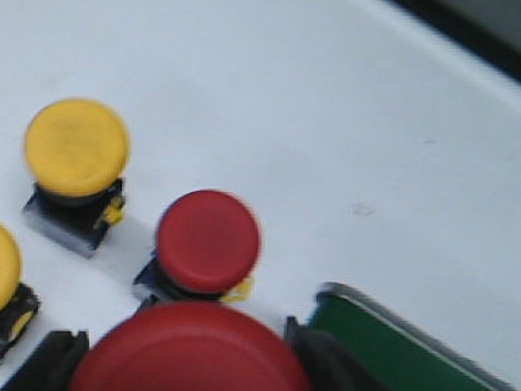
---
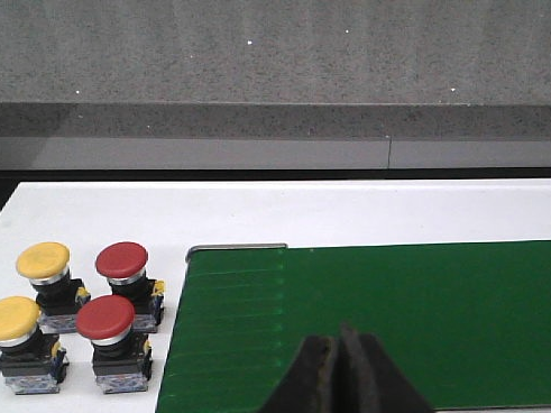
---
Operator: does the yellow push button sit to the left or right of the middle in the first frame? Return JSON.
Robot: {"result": "left"}
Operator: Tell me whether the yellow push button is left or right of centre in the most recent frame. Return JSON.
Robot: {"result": "left"}
